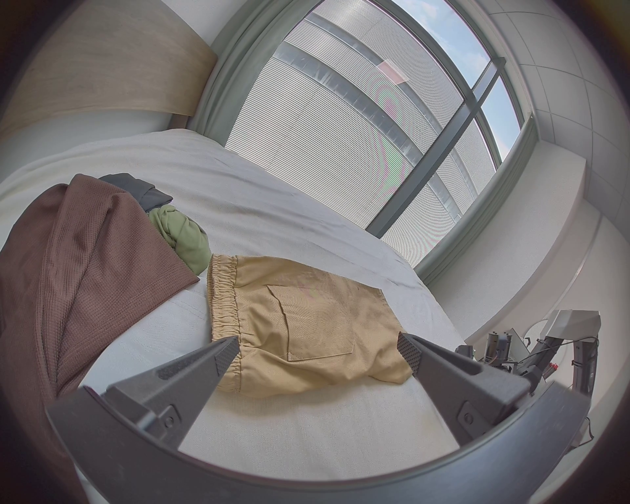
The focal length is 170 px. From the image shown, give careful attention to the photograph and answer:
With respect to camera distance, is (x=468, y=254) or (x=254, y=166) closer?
(x=254, y=166)

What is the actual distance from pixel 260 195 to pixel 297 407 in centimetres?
59.5

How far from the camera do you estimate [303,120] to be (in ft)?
3.052

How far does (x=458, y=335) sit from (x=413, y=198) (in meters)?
1.071

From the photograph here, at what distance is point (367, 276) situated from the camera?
588 mm

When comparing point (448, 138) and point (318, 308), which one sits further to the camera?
point (448, 138)

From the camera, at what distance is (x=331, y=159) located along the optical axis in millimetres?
1114

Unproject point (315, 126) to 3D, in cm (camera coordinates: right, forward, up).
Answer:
(0.5, 96.4, 83.7)

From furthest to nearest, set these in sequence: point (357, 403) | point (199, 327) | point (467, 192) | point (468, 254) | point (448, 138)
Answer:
point (468, 254), point (467, 192), point (448, 138), point (357, 403), point (199, 327)

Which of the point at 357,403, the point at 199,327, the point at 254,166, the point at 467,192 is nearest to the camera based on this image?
the point at 199,327

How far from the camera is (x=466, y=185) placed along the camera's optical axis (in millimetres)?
1251

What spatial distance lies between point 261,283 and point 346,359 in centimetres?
16.0

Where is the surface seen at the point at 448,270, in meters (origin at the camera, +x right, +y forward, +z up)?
(1.527, 1.645, -0.202)

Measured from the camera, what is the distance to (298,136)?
3.229ft

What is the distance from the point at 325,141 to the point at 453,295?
1.962m

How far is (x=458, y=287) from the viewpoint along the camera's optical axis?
4.920ft

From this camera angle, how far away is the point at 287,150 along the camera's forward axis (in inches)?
40.37

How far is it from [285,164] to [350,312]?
1082mm

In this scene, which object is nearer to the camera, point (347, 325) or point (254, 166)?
point (347, 325)

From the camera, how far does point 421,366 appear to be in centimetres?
6.5

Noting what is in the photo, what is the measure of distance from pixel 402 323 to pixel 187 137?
1185 mm

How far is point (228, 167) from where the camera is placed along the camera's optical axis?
607 mm

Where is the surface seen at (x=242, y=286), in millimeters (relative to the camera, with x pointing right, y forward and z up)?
(-94, 208, -43)
